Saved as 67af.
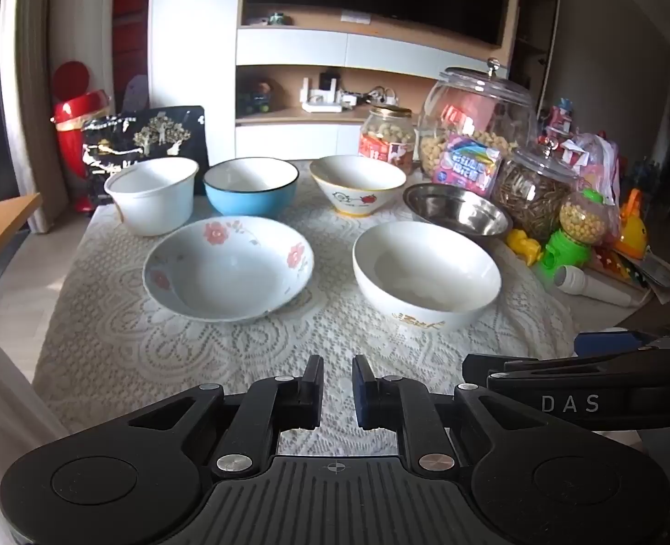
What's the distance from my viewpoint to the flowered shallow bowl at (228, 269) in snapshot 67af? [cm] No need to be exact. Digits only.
40
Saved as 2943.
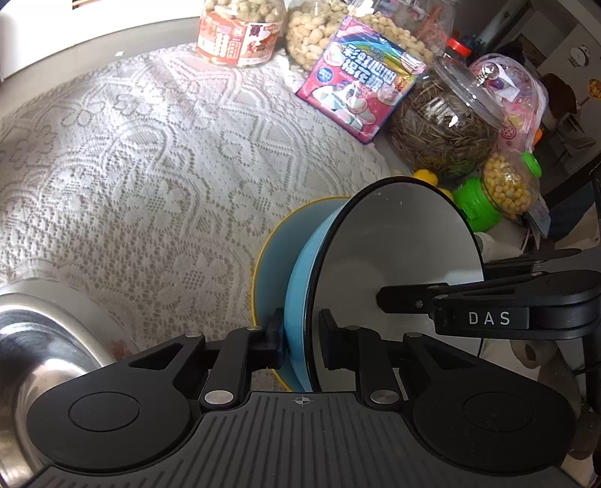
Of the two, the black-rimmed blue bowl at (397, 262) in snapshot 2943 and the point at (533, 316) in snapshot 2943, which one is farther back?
black-rimmed blue bowl at (397, 262) in snapshot 2943
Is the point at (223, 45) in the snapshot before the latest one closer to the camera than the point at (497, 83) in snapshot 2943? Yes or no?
no
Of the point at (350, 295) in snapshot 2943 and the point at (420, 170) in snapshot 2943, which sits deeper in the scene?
point at (420, 170) in snapshot 2943
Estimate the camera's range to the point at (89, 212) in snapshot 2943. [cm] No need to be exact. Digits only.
19
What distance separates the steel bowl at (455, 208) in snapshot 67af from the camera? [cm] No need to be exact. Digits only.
53
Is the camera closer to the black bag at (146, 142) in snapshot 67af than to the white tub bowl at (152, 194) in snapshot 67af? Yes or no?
no
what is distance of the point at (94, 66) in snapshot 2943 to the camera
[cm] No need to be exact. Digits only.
26
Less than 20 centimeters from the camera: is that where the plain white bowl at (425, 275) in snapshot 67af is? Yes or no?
no
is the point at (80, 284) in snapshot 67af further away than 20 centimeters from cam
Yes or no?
yes
